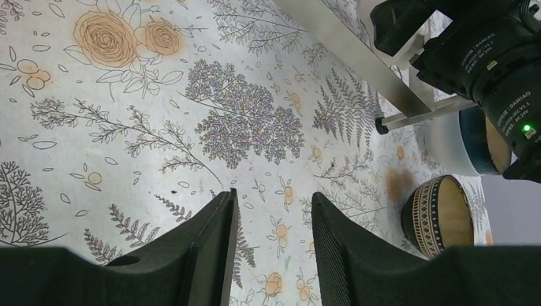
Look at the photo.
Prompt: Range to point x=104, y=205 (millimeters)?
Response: ~205 millimeters.

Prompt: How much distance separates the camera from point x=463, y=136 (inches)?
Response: ~18.3 inches.

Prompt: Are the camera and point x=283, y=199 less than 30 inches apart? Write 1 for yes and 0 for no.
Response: 1

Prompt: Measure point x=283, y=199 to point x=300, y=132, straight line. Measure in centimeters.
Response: ~7.3 centimeters.

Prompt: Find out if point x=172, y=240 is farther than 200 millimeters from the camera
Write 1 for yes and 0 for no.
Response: 0

